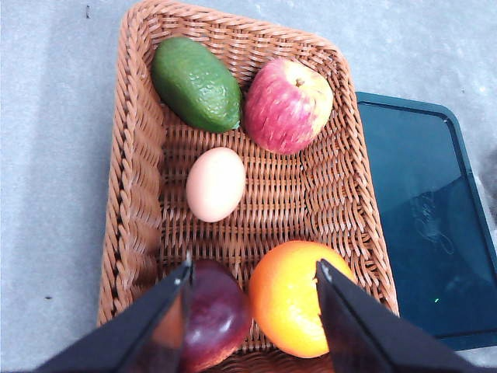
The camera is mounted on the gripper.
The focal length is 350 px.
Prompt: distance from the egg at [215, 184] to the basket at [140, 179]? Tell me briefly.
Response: ~5.1cm

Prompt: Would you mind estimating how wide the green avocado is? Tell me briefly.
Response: Around 5.7cm across.

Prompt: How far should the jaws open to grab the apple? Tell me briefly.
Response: That'd be about 6.8cm.

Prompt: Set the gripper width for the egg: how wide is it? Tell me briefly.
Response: I'd estimate 4.5cm.

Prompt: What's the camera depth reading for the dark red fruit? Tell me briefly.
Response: I'd estimate 20.5cm.

